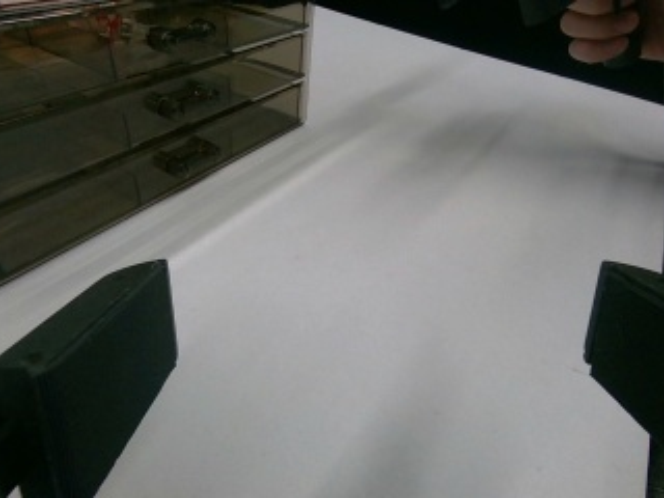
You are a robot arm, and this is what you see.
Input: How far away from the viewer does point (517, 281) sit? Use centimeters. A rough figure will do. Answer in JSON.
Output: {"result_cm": 24}
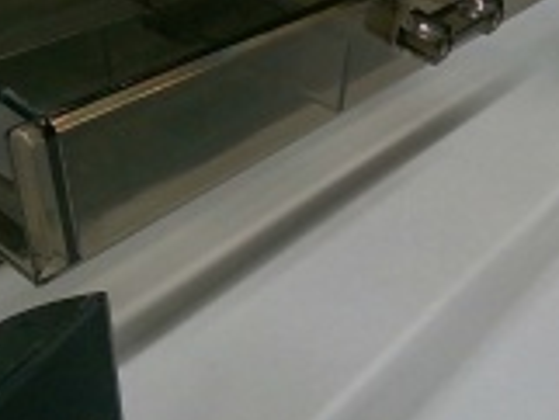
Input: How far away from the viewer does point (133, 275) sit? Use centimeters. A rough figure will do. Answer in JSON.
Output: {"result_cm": 23}
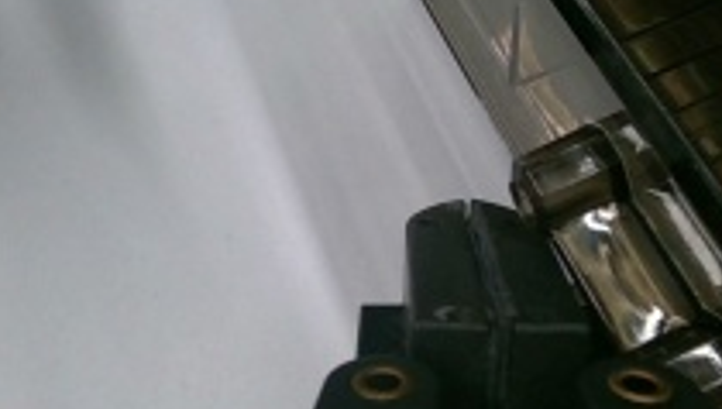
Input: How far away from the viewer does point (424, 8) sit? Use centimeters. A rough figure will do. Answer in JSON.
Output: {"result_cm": 21}
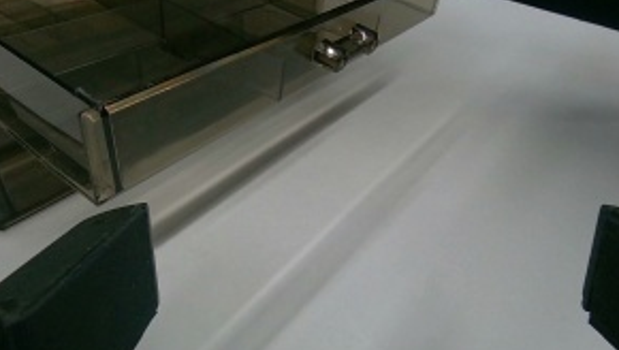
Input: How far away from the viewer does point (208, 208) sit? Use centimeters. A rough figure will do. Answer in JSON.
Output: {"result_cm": 23}
